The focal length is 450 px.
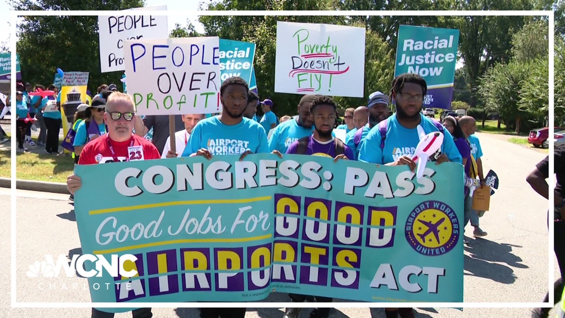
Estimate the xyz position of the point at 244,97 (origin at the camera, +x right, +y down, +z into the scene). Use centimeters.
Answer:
(-30, -49, 363)

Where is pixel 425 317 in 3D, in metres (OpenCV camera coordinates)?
(1.28, 1.43, 4.06)

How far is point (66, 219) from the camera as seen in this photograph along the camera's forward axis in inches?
266

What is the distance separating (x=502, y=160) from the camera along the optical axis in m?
17.0

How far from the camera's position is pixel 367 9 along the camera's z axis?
45.9 m

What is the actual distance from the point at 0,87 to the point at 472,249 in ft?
74.7

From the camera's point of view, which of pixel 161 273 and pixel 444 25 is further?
pixel 444 25

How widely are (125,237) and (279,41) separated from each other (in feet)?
12.5

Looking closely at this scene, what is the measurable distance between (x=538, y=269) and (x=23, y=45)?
995 inches

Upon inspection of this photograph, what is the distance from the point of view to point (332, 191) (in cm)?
336

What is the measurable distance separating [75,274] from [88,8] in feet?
71.2

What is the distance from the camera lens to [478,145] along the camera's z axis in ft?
20.9

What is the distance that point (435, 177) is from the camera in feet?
10.8

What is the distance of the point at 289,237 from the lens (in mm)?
3402

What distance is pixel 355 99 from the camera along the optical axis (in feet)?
72.1

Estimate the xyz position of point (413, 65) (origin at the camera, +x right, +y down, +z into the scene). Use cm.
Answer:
(180, -129, 623)

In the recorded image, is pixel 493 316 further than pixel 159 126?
No

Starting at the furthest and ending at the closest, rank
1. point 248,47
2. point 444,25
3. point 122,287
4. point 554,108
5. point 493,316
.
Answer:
point 444,25 > point 554,108 > point 248,47 > point 493,316 > point 122,287

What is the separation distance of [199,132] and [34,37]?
77.6 feet

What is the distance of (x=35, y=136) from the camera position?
17.3 meters

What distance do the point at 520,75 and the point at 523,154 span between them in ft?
68.6

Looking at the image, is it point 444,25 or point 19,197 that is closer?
point 19,197

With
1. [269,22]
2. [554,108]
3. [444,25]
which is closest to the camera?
[269,22]
